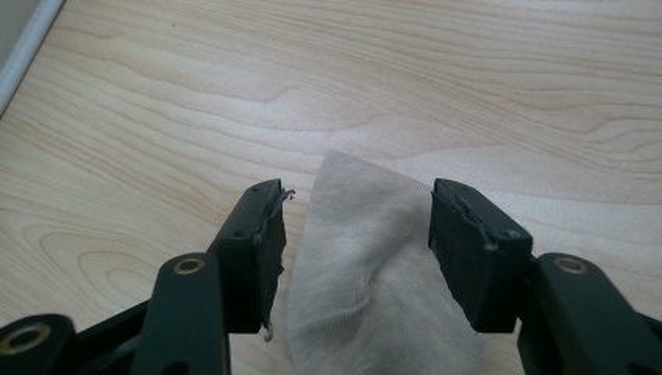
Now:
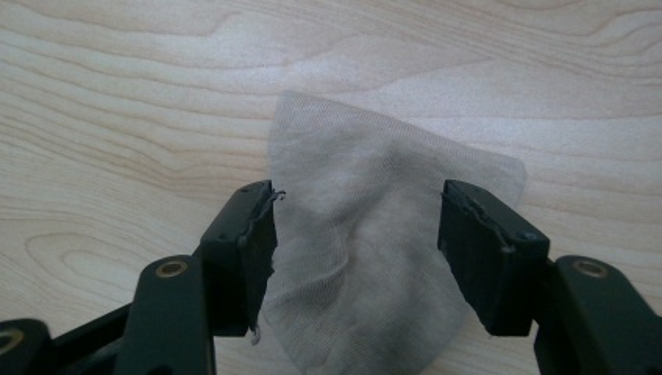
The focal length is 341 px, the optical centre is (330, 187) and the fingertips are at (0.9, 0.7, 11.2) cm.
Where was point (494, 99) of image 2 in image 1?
[505, 176]
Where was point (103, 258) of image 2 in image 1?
[144, 279]
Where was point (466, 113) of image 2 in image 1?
[480, 186]
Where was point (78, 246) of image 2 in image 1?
[124, 264]
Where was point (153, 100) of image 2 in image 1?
[215, 148]
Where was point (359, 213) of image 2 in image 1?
[383, 258]
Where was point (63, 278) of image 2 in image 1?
[103, 293]
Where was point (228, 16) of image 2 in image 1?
[288, 89]
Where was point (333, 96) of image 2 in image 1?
[368, 160]
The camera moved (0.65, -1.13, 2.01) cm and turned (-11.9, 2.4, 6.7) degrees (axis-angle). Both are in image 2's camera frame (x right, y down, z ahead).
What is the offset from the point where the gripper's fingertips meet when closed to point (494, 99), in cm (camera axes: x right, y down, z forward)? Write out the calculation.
Match in image 1: (505, 176)
Lens distortion: small
Corrected for the turn = (505, 176) rotated by (11.9, -2.4, -6.7) degrees = (486, 85)
Disparity in y = 85 − 99 = -14 px
Pixels from centre = 85 − 187 = -102 px
Depth = (focal length × move down − pixels from centre × move ahead) / disparity = (341 × (-1.13) − (-102) × 2.01) / (-14) = (-385.33 − (-205.02)) / (-14) = -180.31 / (-14) = 12.9 cm
Right of the camera = (x − centre x) × depth / focal length = (494 − 330) × 12.9 / 341 = 6.2 cm
Down from the camera = (y − centre y) × depth / focal length = (99 − 187) × 12.9 / 341 = -3.3 cm
From the fingertips = (right, down, depth) − fingertips = (6.2, -3.3, 12.9) − (0.9, 0.7, 11.2) = (5.3, -4.0, 1.7) cm
Between the fingers? no
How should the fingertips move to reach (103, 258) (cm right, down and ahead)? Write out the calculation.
Match in image 1: (144, 279)
Lens distortion: small
Corrected for the turn = (144, 279) rotated by (11.9, -2.4, -6.7) degrees = (141, 229)
Disparity in x = 141 − 103 = 38 px
Pixels from centre = 141 − 330 = -189 px
Depth = (focal length × move right − pixels from centre × move ahead) / disparity = (341 × 0.65 − (-189) × 2.01) / 38 = (221.65 − (-379.89)) / 38 = 601.54 / 38 = 15.8 cm
Right of the camera = (x − centre x) × depth / focal length = (103 − 330) × 15.8 / 341 = -10.5 cm
Down from the camera = (y − centre y) × depth / focal length = (258 − 187) × 15.8 / 341 = 3.3 cm
From the fingertips = (right, down, depth) − fingertips = (-10.5, 3.3, 15.8) − (0.9, 0.7, 11.2) = (-11.4, 2.6, 4.6) cm
Between the fingers? no
